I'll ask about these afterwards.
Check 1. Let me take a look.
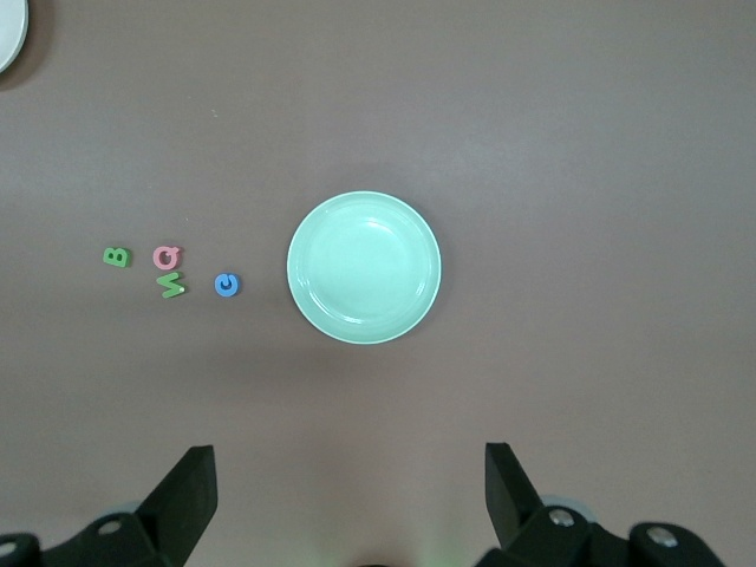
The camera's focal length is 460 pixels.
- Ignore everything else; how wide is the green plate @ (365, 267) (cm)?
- 20.0 cm.
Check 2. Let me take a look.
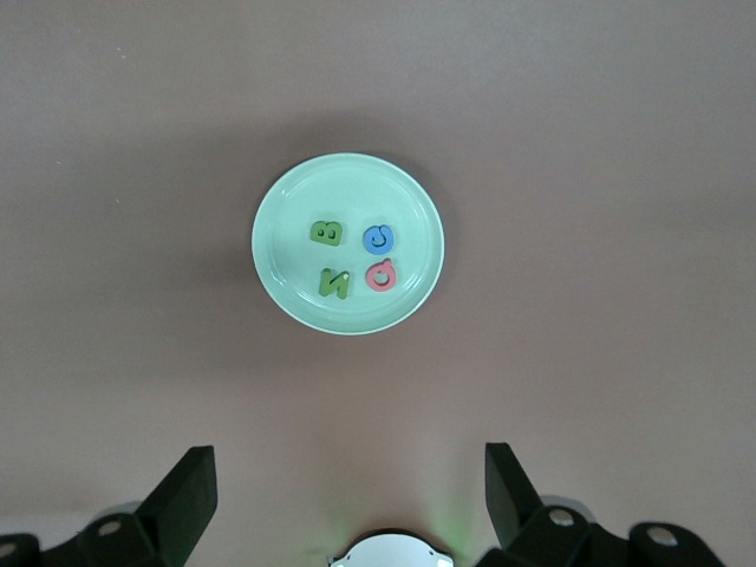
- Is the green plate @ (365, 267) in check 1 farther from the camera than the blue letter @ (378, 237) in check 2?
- Yes.
